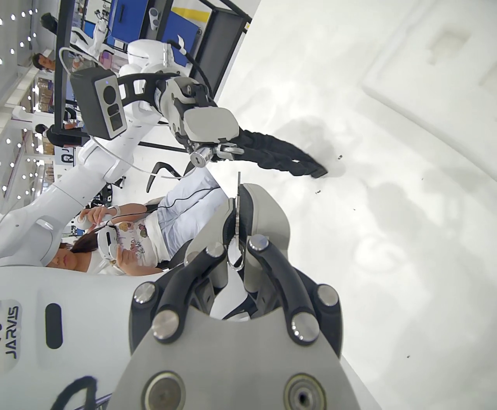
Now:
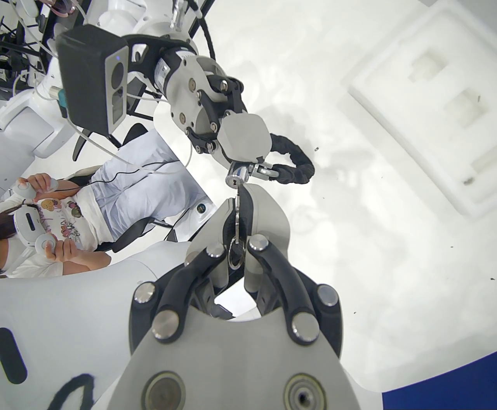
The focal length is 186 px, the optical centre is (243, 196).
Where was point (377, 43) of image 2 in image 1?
[389, 38]
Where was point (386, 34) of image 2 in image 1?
[396, 27]
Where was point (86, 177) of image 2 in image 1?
[155, 205]
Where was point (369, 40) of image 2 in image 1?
[379, 37]
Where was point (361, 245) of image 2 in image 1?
[407, 265]
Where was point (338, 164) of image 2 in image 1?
[365, 170]
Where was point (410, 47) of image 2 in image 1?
[422, 30]
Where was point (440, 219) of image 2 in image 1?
out of view
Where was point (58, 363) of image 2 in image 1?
[89, 345]
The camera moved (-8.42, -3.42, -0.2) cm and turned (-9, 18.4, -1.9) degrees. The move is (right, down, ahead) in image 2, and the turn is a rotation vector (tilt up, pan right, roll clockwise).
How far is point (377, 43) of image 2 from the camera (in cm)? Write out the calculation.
Match in image 1: (389, 38)
Lens distortion: too large to triangulate
Depth ~ 32.0 cm
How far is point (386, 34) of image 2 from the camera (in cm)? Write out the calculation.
Match in image 1: (396, 27)
Lens distortion: too large to triangulate
Depth ~ 31.2 cm
